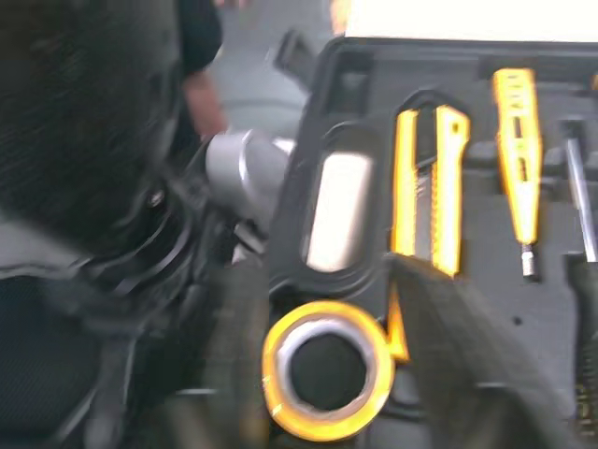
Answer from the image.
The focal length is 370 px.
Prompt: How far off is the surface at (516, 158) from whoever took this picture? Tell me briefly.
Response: 0.177 meters, roughly.

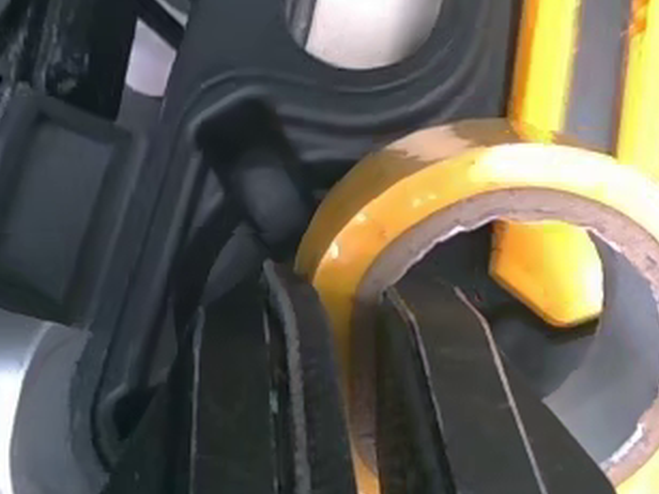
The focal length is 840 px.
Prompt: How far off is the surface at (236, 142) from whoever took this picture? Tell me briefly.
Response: 0.138 meters, roughly.

